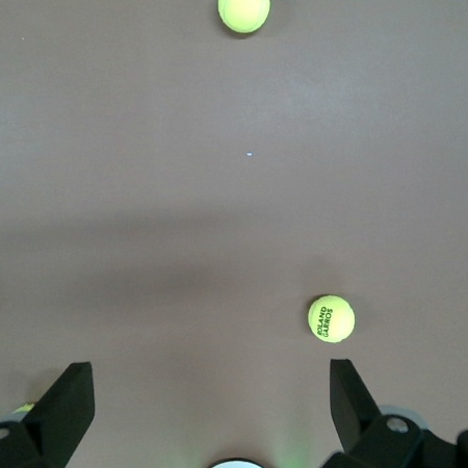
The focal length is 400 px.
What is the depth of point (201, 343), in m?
0.654
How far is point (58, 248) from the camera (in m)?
0.629
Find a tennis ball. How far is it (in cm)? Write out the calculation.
Position in the image: (243, 2)
Opposite edges: (218, 4), (269, 4)
Apparent size = 269 − 218 = 51 px
Actual size ≈ 6.6 cm
Distance = focal length × actual size ÷ apparent size = 400 × 6.6 ÷ 51 = 51.8 cm
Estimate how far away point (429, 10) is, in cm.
55.7
